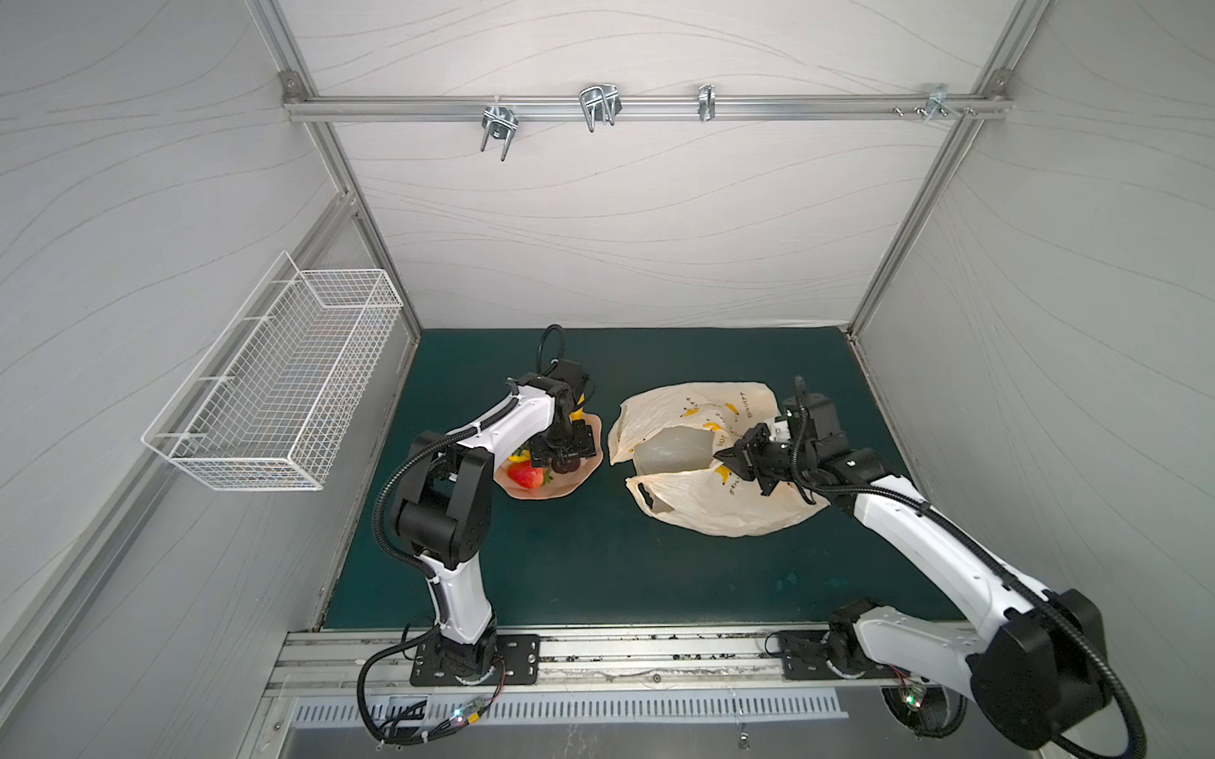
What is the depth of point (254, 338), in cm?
67.9
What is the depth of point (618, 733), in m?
0.692
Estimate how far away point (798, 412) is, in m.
0.645
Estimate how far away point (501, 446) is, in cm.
55.6
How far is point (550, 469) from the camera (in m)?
0.936
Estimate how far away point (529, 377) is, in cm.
71.6
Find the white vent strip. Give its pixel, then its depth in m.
(372, 712), 0.713 m
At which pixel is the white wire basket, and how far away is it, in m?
(274, 401), 0.700 m
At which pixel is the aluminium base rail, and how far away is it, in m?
(310, 665), 0.758 m
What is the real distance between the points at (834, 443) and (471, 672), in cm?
61.8
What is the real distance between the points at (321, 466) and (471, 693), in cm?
42.6
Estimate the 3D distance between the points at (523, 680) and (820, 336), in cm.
105.5
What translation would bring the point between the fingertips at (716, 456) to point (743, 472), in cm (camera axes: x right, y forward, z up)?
2.9, -7.7, -1.1
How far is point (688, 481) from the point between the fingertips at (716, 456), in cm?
8.7
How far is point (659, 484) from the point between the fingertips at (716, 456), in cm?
12.6
